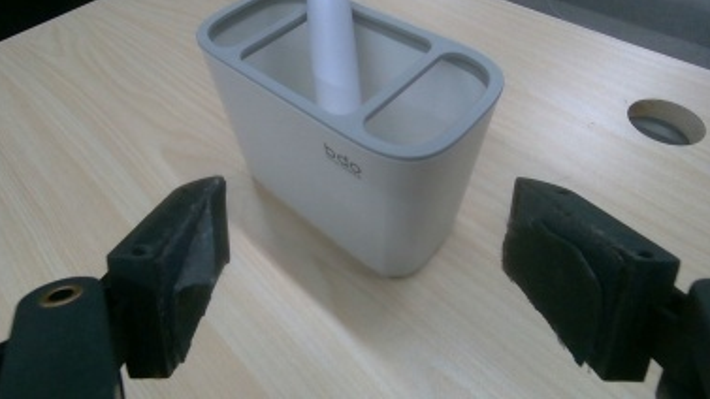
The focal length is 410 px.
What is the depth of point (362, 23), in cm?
21.7
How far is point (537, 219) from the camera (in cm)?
8.5
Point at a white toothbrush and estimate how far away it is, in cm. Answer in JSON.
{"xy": [332, 32], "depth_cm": 20.7}
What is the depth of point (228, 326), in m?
0.230
